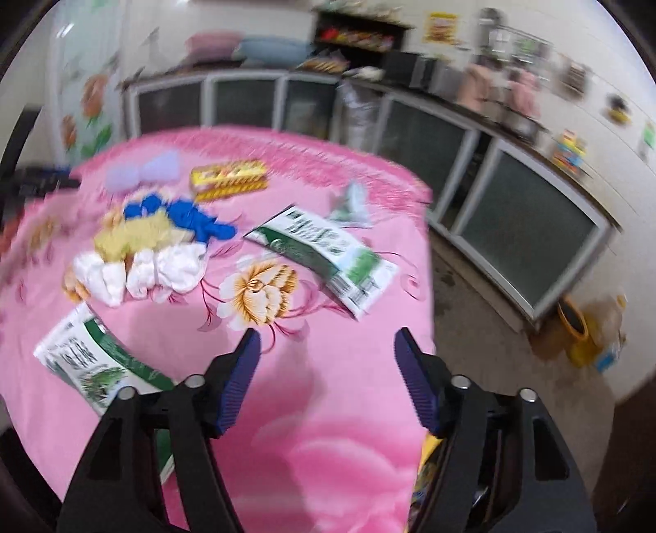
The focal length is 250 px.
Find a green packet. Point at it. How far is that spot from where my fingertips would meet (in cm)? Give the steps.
Where the fingertips would meet: pixel (329, 335), depth ≈ 12.9 cm
Green packet: pixel (356, 274), depth ≈ 24.4 cm
Forward = object depth - fingertip depth = 24.4 - 12.9 = 11.5 cm
Right of the fingertips ≈ 2.7 cm
Down from the fingertips ≈ -2.8 cm
Distance = √(forward² + right² + down²) = √(11.5² + 2.7² + (-2.8)²) = 12.1 cm
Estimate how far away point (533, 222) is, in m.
0.766
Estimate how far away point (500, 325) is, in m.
0.980
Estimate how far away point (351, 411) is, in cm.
17.2
